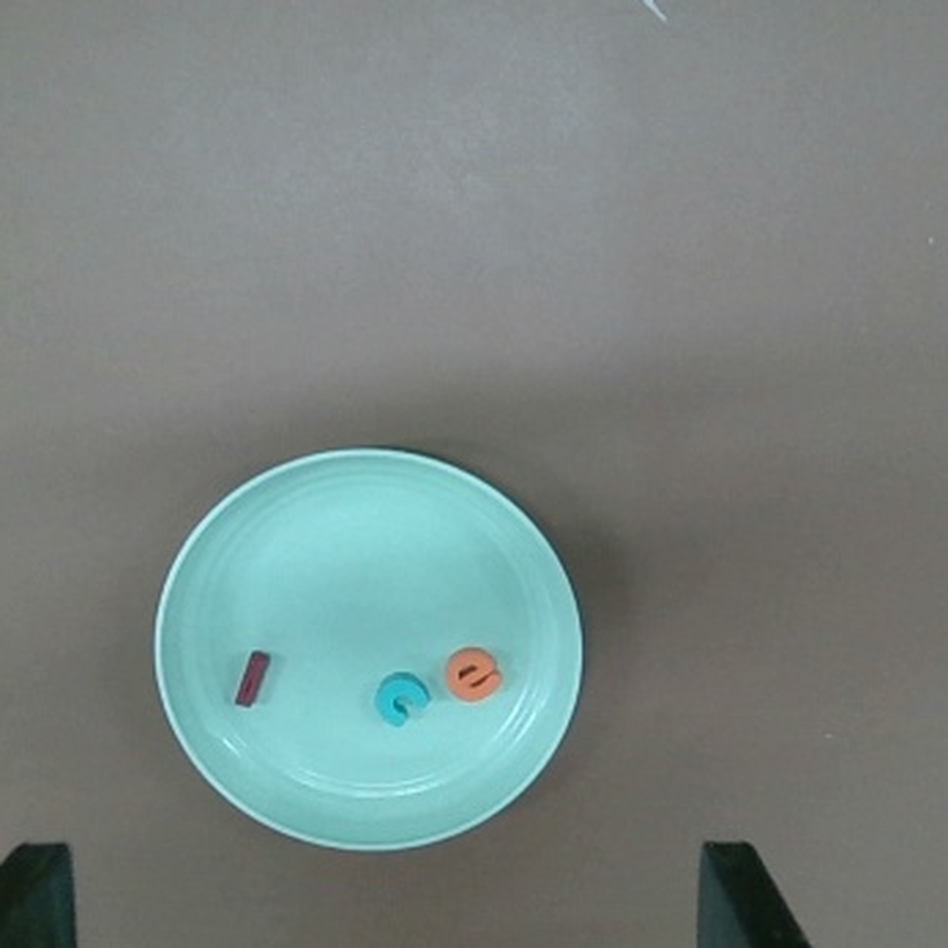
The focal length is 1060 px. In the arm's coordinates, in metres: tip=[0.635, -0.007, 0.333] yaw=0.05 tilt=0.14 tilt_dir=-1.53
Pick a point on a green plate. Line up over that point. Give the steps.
Green plate: at (359, 564)
Going straight down, the gripper lands at: (435, 438)
Offset right in the image ≈ -0.037 m
Offset up in the image ≈ -0.058 m
Image right, in the arm's axes = (cos(yaw), sin(yaw)) = (cos(0.05), sin(0.05)) = (0.999, 0.050)
Image up, in the arm's axes = (-sin(yaw), cos(yaw)) = (-0.050, 0.999)
Move = offset right × image right + offset up × image up = -0.037 × (0.999, 0.050) + (-0.058) × (-0.050, 0.999) = (-0.034, -0.060) m
Target = tip + move = (0.635, -0.007) + (-0.034, -0.060) = (0.601, -0.067) m
Distance to move = √((-0.034)² + (-0.060)²) = 0.069 m
Lined up before moving (within 0.02 m)? 0.069 ≥ 0.02, so no
